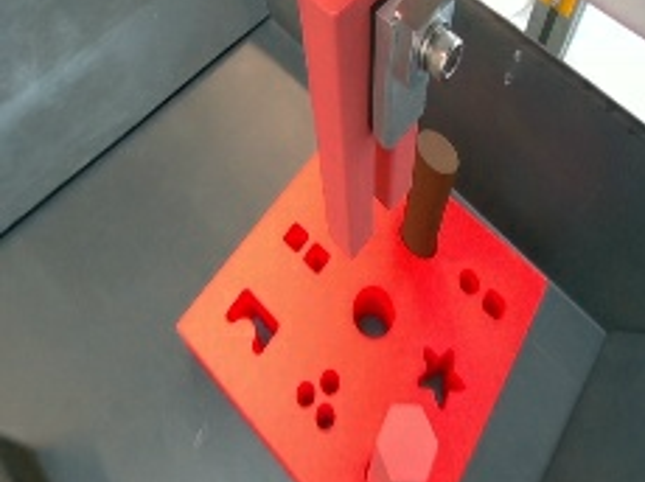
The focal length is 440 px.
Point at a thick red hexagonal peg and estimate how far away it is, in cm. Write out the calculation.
Pixel: (402, 472)
Edge pixels: (373, 448), (432, 465)
Size in the image = √((432 - 373)² + (465 - 448)²) = 61 px
Real size ≈ 3.2 cm
Depth = focal length × real size / size in the image = 440 × 3.2 / 61 = 23.1 cm
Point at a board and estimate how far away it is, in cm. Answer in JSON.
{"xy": [309, 326], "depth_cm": 36.5}
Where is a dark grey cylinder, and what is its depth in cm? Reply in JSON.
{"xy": [424, 200], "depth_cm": 33.9}
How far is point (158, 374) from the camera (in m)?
0.394
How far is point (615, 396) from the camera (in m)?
0.369
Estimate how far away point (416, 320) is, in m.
0.369
